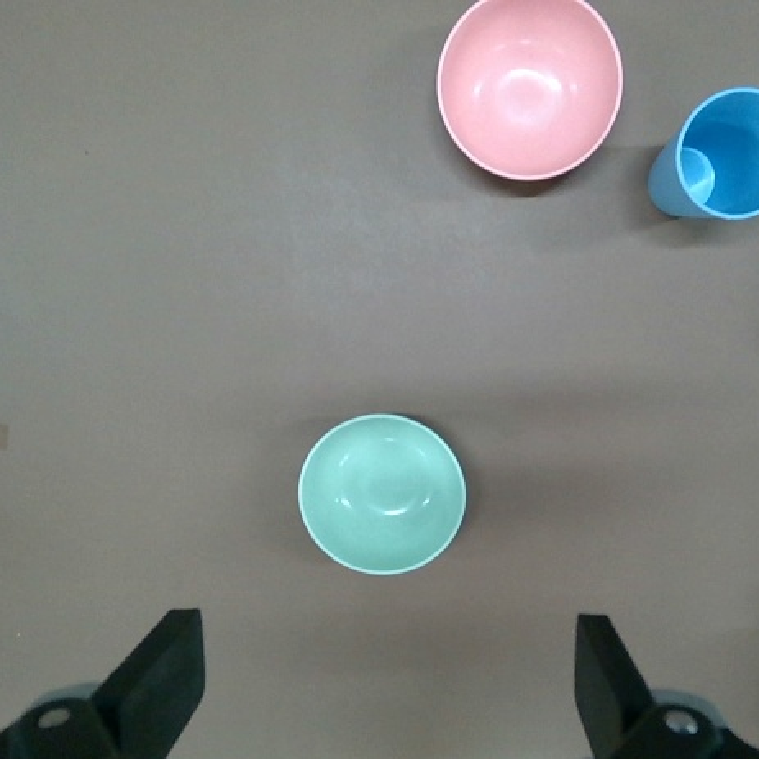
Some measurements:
1. Quick check: the green bowl at [379, 484] wider than 2 inches?
Yes
2. Distance of the pink bowl at [528, 74] from the lens (inches)? Number only.
19.5
